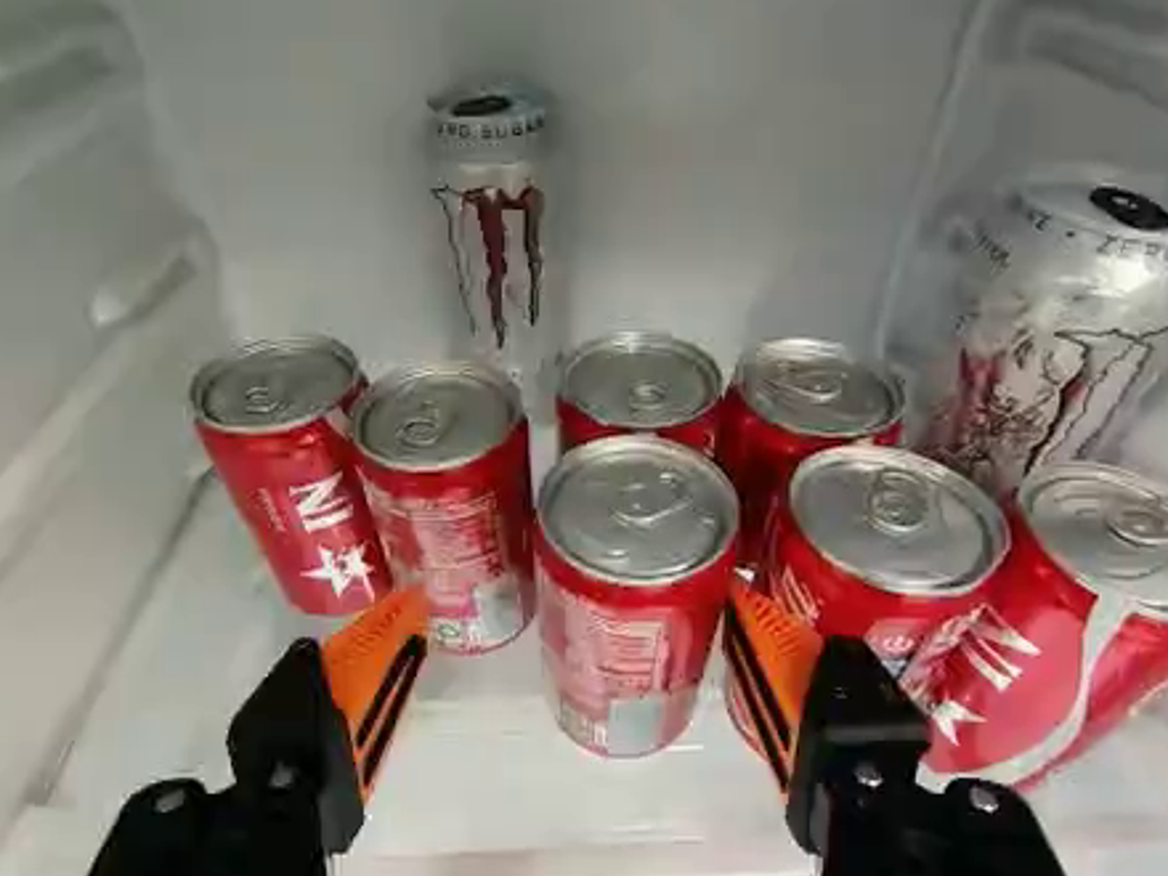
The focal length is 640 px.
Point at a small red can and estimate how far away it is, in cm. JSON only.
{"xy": [441, 426], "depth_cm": 20.0}
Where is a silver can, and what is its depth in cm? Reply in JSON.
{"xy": [1089, 258], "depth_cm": 17.4}
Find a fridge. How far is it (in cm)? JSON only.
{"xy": [62, 104], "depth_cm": 23.4}
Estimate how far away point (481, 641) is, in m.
0.248
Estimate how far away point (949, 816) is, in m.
0.116
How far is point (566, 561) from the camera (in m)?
0.161
